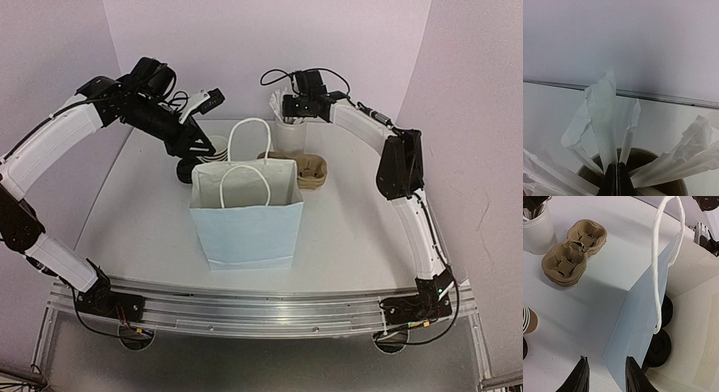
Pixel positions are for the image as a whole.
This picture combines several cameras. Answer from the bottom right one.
Quick sanity check: is the brown pulp cup carrier near <573, 251> closer than 570 mm to the end effector tips?
Yes

Estimate the left/right move needed to align the gripper with the holder near <539, 231>. Use mm. Number only. Use signs: + is left.
+188

Along the gripper's pointing direction, would the holder near <539, 231> lie beyond a 170 mm advance?
Yes

